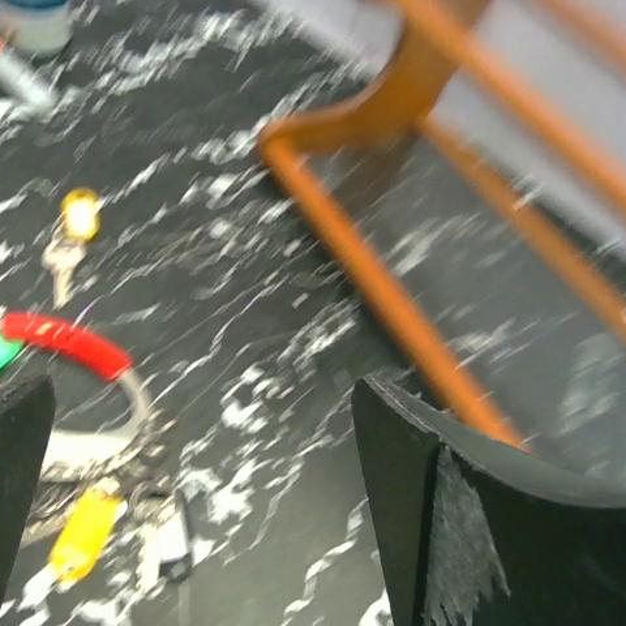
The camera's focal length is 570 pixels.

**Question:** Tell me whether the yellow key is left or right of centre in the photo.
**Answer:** Left.

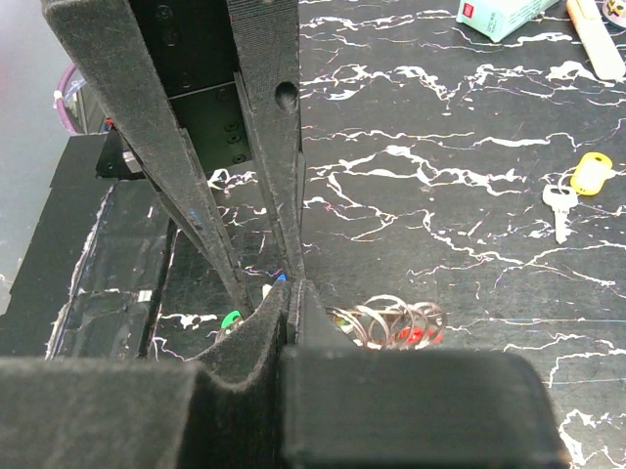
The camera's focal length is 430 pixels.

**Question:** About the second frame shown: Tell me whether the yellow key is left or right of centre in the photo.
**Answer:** Right.

